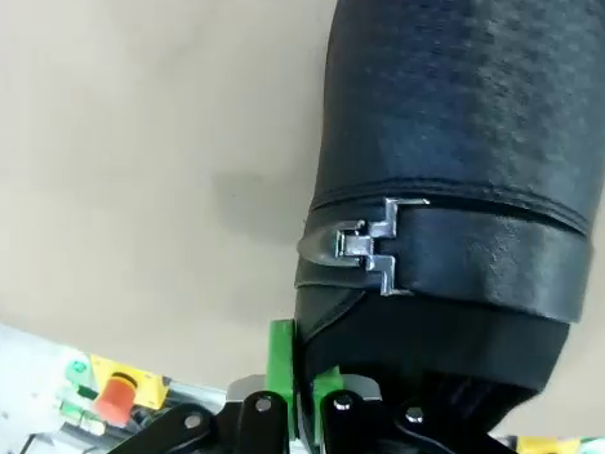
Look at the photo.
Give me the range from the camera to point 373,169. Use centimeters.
~12.1 cm
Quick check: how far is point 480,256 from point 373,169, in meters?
~0.036 m
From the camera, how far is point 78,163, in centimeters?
~20.5 cm
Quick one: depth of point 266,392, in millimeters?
~104 mm
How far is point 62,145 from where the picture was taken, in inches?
~7.9 in
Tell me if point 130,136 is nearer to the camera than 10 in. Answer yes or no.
Yes
